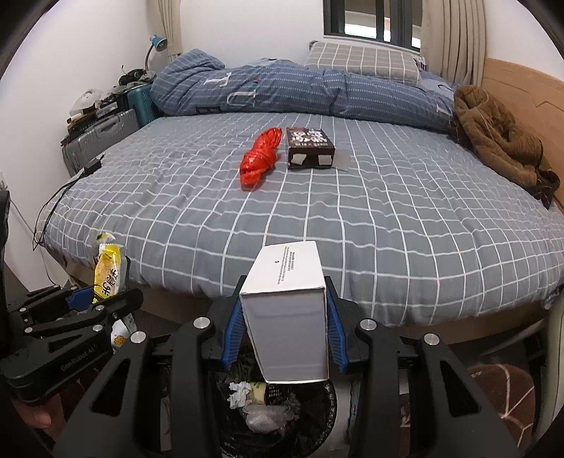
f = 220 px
Can you measure point [145, 190] to point [126, 274], in cm? Answer in a sentence.
The 3D distance between point [145, 190] and point [126, 274] comes to 31.3 cm.
what depth is point [453, 109] at
Answer in cm. Answer in a sentence.
By my estimate, point [453, 109] is 70.8 cm from the camera.
Need depth of point [164, 204] from the camera. Answer in cm. Answer in a sentence.
The depth of point [164, 204] is 33.6 cm.
